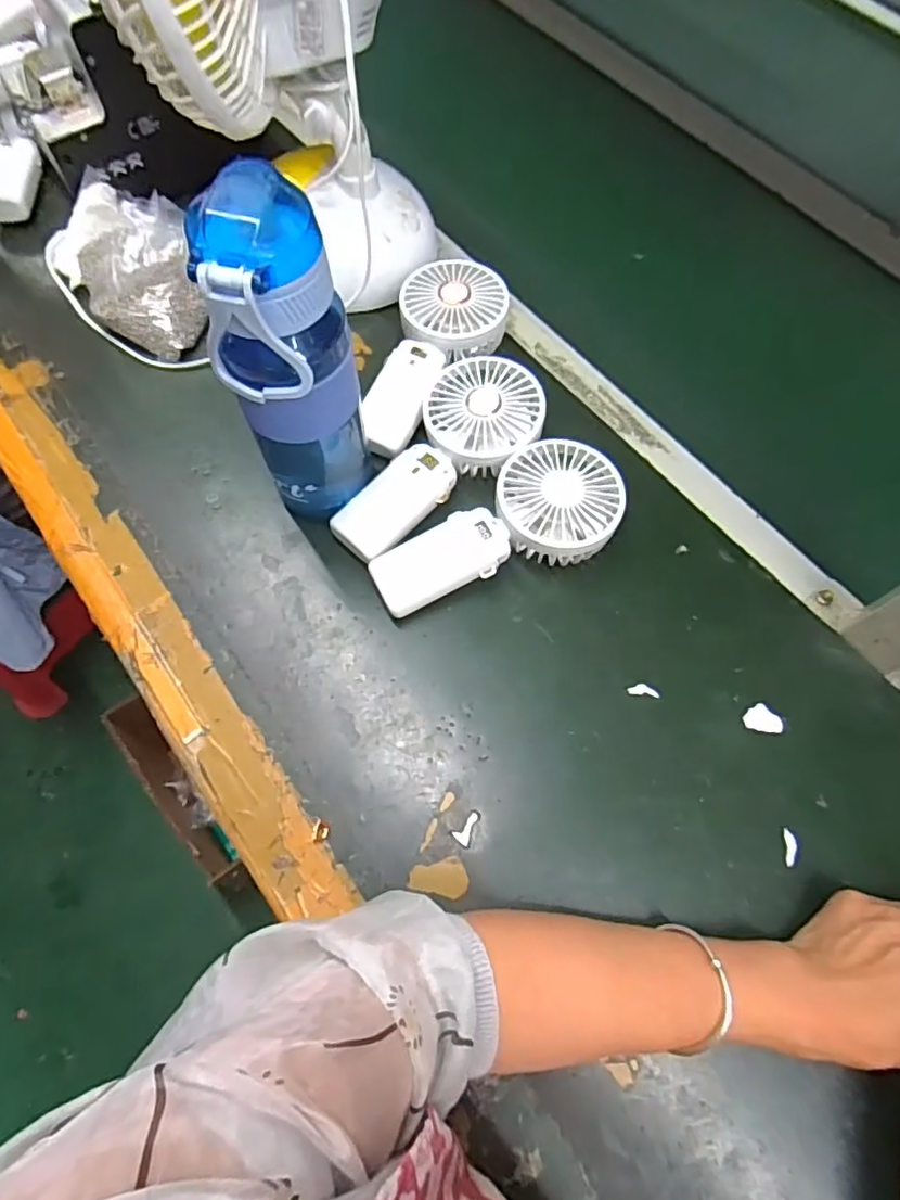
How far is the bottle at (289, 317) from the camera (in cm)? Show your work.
Edges: (234, 160), (323, 520)
True size ≈ 22.3 cm
Apparent size = √((323 - 234)² + (520 - 160)²) = 371 px
Focal length ≈ 630 px
Depth = focal length × true size / apparent size = 630 × 22.3 / 371 = 37.9 cm
